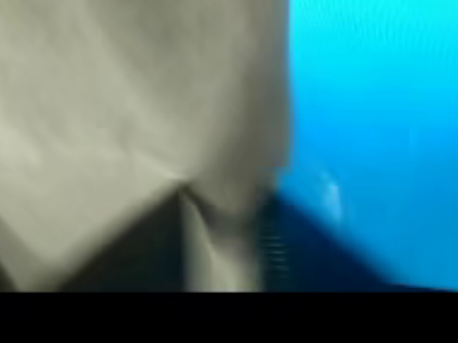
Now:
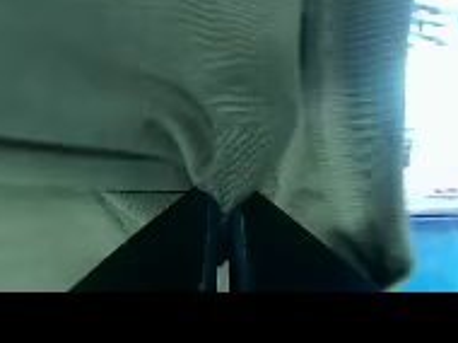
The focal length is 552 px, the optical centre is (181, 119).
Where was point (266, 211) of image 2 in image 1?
on the gripper
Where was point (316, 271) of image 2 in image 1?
on the gripper
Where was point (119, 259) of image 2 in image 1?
on the gripper
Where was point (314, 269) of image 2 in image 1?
on the gripper
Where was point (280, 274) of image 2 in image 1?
on the gripper
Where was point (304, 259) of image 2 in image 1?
on the gripper
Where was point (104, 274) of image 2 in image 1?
on the gripper
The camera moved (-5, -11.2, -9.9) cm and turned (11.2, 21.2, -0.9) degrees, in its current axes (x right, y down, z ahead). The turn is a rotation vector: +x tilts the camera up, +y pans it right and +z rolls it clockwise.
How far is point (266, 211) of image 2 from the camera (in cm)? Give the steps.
In image 1: it moves with the camera, so can't triangulate
Depth ≈ 14.4 cm
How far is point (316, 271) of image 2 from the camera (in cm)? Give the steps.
In image 1: it moves with the camera, so can't triangulate
Depth ≈ 11.1 cm
